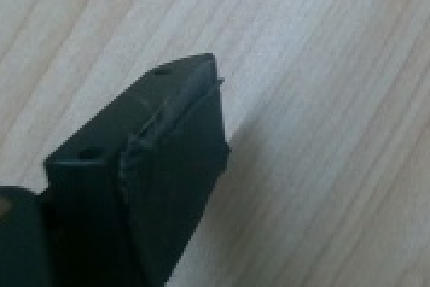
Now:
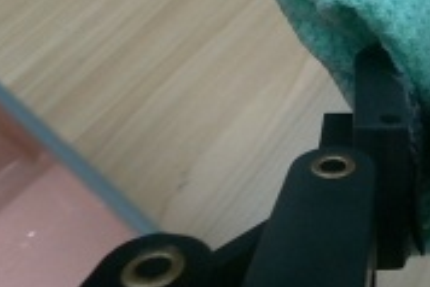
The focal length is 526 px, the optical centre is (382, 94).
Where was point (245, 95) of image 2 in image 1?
out of view
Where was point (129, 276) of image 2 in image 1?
on the gripper
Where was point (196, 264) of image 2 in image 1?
on the gripper
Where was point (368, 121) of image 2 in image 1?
on the gripper
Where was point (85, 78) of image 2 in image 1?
out of view
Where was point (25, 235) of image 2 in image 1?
out of view
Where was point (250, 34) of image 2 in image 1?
out of view
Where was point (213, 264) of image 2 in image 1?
on the gripper
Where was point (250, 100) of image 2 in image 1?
out of view
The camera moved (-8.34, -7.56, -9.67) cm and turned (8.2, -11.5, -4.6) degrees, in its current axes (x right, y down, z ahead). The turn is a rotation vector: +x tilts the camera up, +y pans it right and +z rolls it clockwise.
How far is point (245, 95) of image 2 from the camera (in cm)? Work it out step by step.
Match in image 1: out of view, so can't triangulate
Depth: about 28.8 cm
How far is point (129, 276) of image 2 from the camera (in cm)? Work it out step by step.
Match in image 1: it moves with the camera, so can't triangulate
Depth: about 5.8 cm
